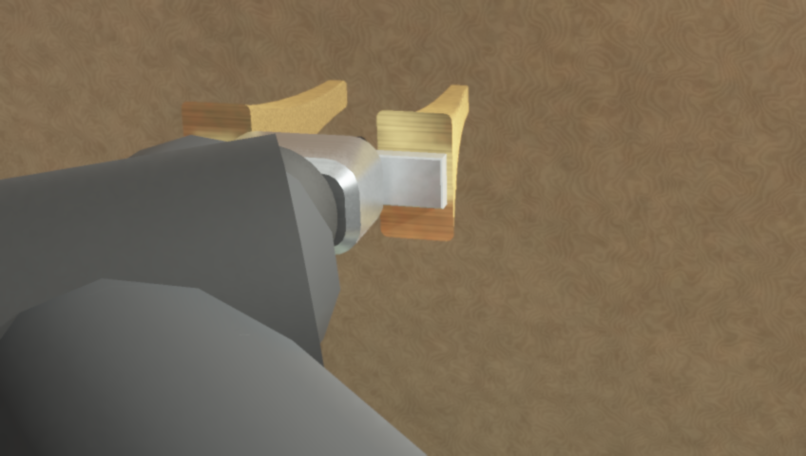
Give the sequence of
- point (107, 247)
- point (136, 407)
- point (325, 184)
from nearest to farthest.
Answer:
point (136, 407)
point (107, 247)
point (325, 184)

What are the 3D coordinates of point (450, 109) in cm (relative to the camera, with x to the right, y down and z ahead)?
(1.7, -4.2, 45.6)

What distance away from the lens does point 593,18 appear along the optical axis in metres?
0.549

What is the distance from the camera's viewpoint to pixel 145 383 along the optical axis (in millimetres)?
206

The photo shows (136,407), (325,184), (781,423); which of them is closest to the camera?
(136,407)

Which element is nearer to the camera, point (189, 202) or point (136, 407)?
point (136, 407)

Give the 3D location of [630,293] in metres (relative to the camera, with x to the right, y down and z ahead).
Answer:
(0.117, 0.033, 0.665)

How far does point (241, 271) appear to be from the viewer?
246 mm

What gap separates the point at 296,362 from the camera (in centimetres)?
22.2

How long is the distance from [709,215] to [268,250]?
39.2cm

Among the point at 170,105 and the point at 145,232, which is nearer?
the point at 145,232

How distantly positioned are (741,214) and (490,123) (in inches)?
4.89

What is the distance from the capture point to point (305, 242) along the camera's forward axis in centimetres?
31.9

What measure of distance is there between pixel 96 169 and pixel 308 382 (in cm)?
8.8

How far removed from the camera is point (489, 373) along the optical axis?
77.4 centimetres

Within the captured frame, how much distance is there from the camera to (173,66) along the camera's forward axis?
69.4 cm

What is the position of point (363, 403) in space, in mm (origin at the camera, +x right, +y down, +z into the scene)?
(-7, 29, 217)

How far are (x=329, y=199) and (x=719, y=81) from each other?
9.27 inches

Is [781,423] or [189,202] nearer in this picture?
[189,202]

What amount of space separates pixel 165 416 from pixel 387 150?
0.223 metres

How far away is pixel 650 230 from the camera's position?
626 millimetres

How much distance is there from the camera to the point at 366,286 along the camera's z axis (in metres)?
0.764

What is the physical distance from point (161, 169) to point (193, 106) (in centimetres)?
16.0
